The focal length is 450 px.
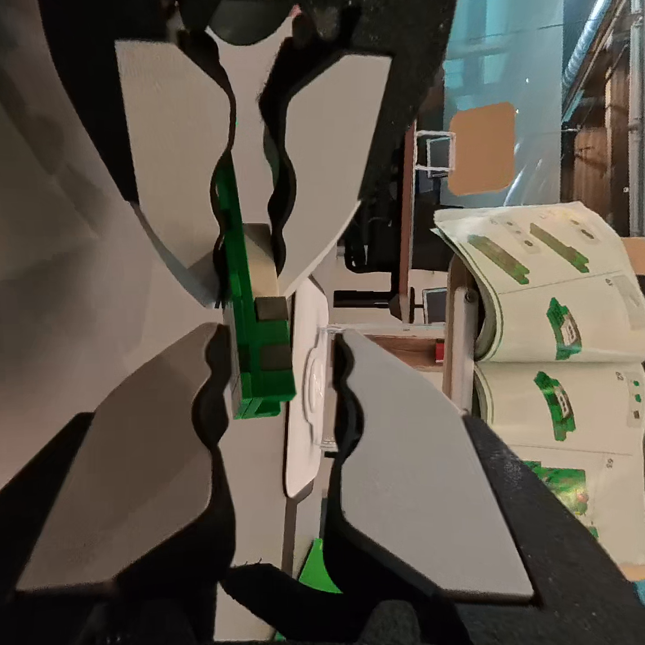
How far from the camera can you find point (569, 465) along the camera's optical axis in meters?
0.449

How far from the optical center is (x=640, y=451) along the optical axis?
470mm

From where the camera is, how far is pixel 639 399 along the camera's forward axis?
18.51 inches

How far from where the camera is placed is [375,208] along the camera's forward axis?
1.863 meters

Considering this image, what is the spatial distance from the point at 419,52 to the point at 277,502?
376mm

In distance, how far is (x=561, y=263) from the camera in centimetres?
46.3

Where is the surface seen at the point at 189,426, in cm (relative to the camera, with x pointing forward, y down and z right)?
(8.5, 2.1, -2.7)

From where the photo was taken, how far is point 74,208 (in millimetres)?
157

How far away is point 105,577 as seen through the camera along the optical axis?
0.057 metres

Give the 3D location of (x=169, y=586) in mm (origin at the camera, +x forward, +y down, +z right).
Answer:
(62, 39, -23)

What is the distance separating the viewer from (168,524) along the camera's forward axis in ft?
0.213

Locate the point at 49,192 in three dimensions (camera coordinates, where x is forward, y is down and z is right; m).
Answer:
(0.146, -0.042, -0.091)

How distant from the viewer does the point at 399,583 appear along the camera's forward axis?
0.063 meters
